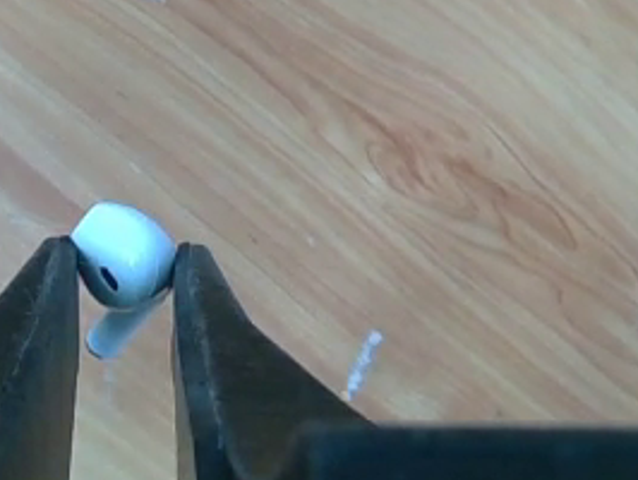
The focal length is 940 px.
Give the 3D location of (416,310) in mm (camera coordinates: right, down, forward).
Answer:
(34, 25, 348)

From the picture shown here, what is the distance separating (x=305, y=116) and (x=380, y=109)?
0.028 meters

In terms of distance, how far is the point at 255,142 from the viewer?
0.343 metres

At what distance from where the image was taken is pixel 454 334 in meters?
0.349

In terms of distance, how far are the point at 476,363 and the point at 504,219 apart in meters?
0.053

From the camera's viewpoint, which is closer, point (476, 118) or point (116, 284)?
point (116, 284)

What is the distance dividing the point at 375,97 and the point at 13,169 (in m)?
0.137

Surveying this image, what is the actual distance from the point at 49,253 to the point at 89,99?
211 mm

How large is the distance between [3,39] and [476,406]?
21.8 centimetres

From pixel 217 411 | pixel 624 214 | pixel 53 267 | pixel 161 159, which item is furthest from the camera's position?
pixel 624 214

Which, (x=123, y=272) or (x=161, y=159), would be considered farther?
(x=161, y=159)

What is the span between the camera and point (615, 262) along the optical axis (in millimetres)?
360

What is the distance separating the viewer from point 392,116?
0.351 metres

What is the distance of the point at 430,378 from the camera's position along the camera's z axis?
34.7 centimetres

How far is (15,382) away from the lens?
0.088 meters

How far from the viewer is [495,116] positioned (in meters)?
0.357

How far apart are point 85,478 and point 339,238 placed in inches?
4.87

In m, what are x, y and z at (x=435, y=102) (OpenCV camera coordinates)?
(0.042, -0.052, 0.354)

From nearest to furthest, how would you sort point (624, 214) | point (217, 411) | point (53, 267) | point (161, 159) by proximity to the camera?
point (217, 411) < point (53, 267) < point (161, 159) < point (624, 214)

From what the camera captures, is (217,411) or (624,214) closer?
(217,411)

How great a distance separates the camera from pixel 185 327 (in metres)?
0.109

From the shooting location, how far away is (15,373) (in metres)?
0.091

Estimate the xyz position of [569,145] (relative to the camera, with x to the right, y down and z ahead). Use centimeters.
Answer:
(9.1, -3.6, 36.0)
